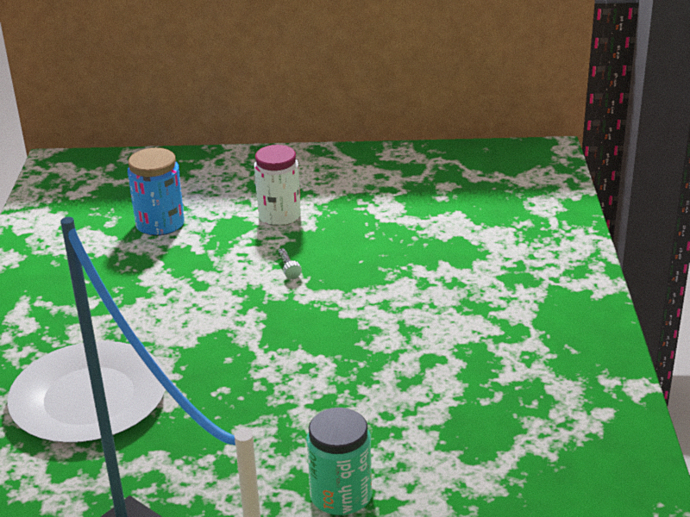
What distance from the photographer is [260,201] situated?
2062 millimetres

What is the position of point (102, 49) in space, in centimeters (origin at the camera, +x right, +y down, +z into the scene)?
(-44.9, -38.7, 223.0)

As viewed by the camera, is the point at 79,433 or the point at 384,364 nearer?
the point at 79,433

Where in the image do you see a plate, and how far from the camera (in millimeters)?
(67, 395), 1706 millimeters

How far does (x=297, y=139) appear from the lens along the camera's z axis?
2330 millimetres

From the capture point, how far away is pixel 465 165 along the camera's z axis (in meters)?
2.240

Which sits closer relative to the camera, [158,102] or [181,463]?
[181,463]

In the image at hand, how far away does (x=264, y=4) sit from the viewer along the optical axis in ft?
7.153

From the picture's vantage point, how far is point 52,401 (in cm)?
169.7

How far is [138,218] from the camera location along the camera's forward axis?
6.737 feet

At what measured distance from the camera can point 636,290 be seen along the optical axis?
262.6 cm

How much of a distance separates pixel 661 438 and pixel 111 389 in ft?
2.505

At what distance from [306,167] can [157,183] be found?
0.347 meters

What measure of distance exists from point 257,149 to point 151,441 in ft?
2.732

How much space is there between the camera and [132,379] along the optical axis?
1.731 metres

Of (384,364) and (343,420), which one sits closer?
(343,420)

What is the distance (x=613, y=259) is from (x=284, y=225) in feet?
1.827

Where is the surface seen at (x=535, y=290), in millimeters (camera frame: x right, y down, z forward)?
(299, 51, 1894)
